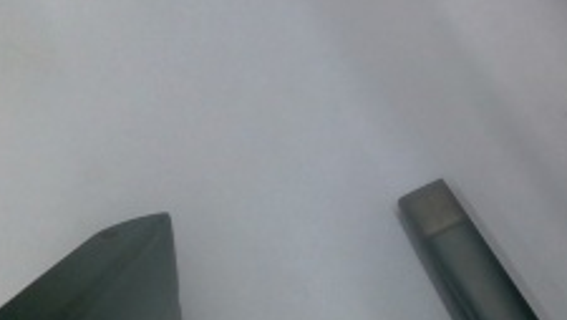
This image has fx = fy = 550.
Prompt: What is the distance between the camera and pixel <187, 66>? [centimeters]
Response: about 21.2cm

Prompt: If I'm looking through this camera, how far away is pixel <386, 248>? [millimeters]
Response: about 160mm

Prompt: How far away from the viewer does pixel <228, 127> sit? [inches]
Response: about 7.7in

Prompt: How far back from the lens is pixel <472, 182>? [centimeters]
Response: about 16.4cm

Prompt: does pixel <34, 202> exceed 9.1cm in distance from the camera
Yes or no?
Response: yes

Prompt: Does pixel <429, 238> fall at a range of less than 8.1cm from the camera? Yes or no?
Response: no

